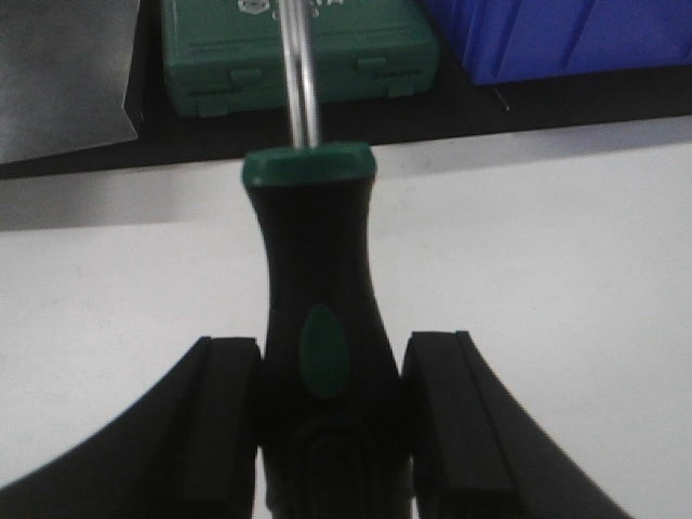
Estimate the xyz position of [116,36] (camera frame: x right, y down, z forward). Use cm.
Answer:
(-29.5, -27.2, 73.1)

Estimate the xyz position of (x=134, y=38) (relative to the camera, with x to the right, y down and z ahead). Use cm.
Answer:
(-23.4, -23.3, 63.4)

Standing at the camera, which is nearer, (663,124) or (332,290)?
(332,290)

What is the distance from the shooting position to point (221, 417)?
86mm

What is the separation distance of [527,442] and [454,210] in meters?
0.590

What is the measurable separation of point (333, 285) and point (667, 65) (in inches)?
34.61

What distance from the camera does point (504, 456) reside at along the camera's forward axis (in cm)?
7.4

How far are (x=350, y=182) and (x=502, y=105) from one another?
70.0cm

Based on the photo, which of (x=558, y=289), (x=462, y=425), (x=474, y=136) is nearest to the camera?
(x=462, y=425)

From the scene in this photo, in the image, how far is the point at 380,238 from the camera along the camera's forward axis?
0.620m

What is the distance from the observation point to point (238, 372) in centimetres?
9.5

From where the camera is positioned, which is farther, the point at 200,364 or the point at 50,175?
the point at 50,175

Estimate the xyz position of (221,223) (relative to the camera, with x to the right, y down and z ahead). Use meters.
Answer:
(-0.132, -0.015, 0.629)

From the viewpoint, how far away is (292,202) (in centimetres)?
9.6

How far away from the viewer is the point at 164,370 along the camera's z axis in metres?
0.508

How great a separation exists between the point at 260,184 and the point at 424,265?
1.693ft

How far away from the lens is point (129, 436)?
78 millimetres

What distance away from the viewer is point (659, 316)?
0.560 metres

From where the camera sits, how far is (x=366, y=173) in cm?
9.6

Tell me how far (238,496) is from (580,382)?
51.1 centimetres

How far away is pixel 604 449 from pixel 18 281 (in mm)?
594

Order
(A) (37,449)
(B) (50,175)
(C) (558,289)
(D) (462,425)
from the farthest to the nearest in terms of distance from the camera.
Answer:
(B) (50,175)
(C) (558,289)
(A) (37,449)
(D) (462,425)

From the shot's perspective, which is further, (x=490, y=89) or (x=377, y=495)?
(x=490, y=89)
